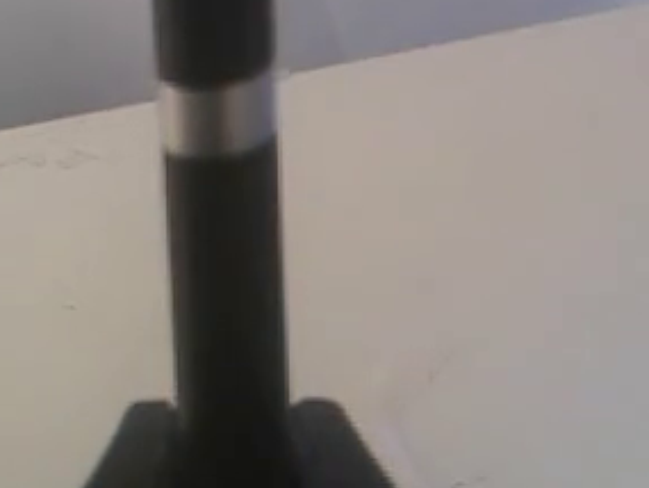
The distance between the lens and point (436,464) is 0.434 m.
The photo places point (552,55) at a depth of 0.560 m.
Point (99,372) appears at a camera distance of 0.492 m.
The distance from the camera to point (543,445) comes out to 0.431 m.
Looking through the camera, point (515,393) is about 0.446 m away.
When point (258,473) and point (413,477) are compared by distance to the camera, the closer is point (258,473).
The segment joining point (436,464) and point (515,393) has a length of 0.042 m.
